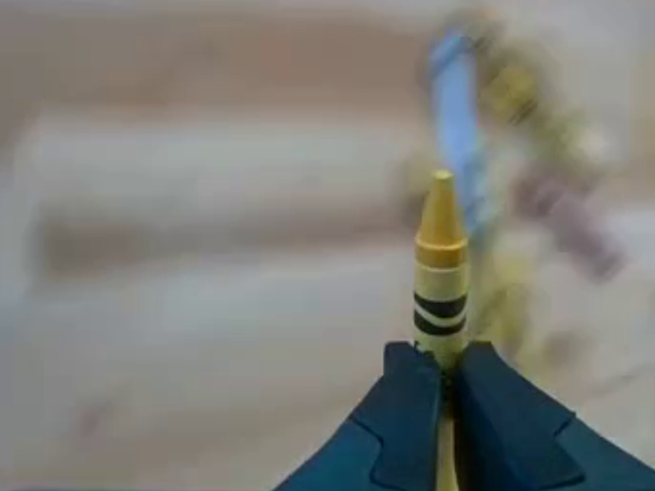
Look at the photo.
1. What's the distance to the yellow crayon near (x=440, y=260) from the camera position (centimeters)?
~9.3 centimeters
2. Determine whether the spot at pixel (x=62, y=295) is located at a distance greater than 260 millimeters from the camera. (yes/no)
no
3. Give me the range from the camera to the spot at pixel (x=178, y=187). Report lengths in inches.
~7.8 inches
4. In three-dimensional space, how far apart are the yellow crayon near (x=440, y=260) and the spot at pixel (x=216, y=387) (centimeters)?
~12.9 centimeters
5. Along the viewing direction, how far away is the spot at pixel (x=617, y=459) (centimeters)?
~6.2 centimeters
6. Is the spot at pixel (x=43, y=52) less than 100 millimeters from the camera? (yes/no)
no
